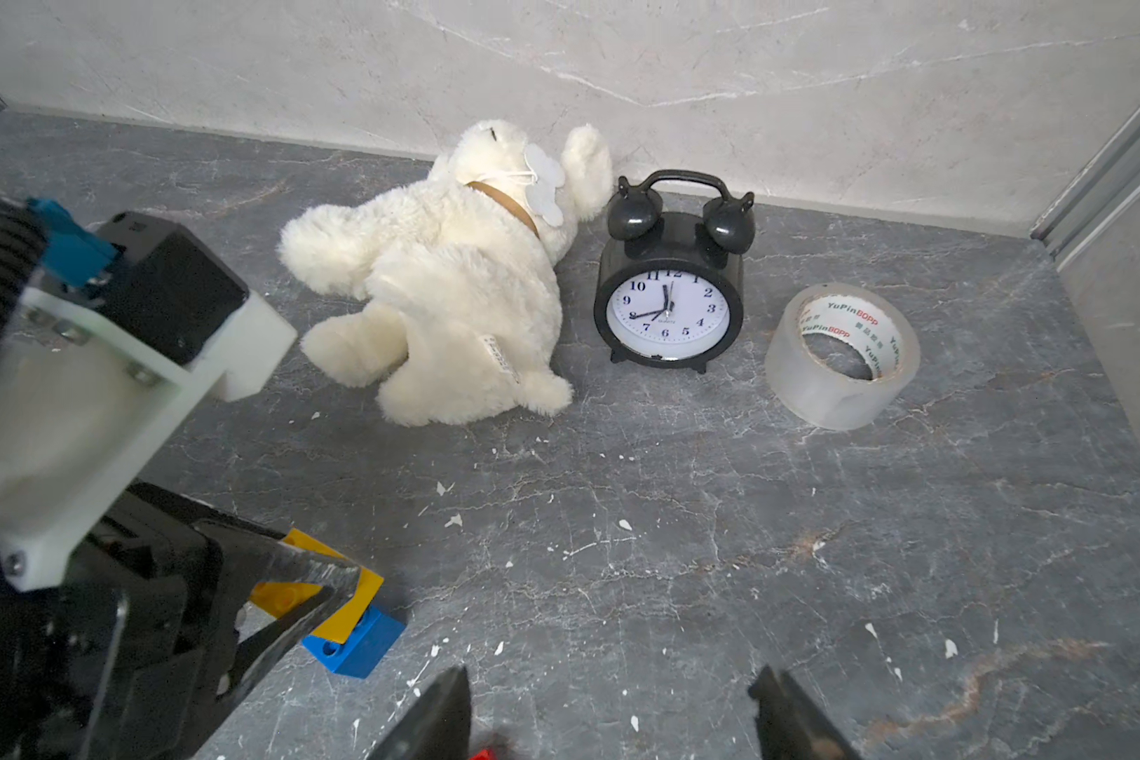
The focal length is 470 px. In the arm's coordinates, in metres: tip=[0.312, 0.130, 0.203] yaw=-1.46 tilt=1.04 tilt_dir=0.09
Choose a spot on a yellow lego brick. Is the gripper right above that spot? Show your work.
Yellow lego brick: pixel (275, 597)
Spot straight below the gripper: (606, 726)
Error right in the picture ≈ -0.136 m
Error up in the picture ≈ 0.036 m
Picture right, in the arm's axes = (cos(yaw), sin(yaw)) = (cos(-1.46), sin(-1.46)) = (0.111, -0.994)
Picture up, in the arm's axes = (-sin(yaw), cos(yaw)) = (0.994, 0.111)
Move = error right * picture right + error up * picture up = -0.136 * (0.111, -0.994) + 0.036 * (0.994, 0.111) = (0.021, 0.139) m
Goal = tip + move = (0.312, 0.130) + (0.021, 0.139) = (0.333, 0.269) m
Length of the move = sqrt(0.021^2 + 0.139^2) = 0.141 m
Lined up (within 0.02 m)? 0.141 >= 0.02, so no
